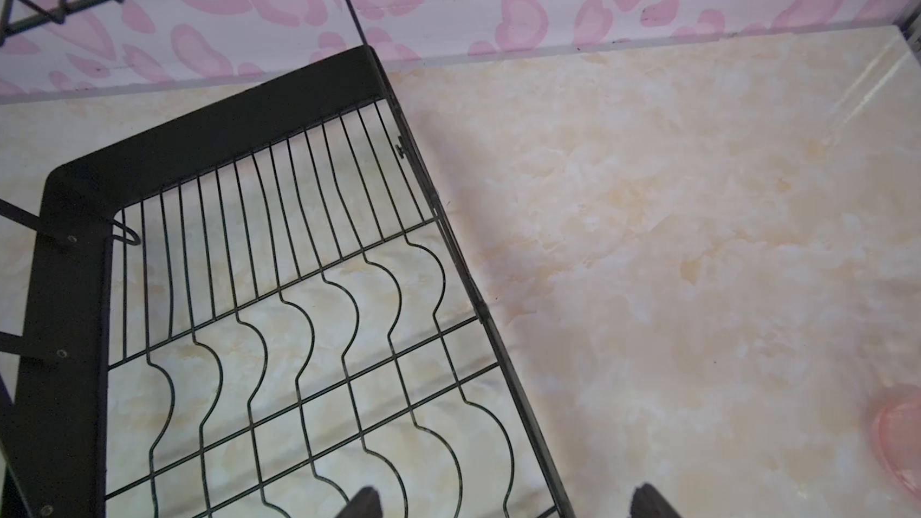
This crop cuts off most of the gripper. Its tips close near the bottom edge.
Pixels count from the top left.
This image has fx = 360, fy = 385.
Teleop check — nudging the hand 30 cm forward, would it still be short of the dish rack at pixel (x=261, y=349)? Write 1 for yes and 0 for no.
0
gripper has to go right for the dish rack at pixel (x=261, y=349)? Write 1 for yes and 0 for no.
0
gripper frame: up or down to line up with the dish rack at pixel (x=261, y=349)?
down
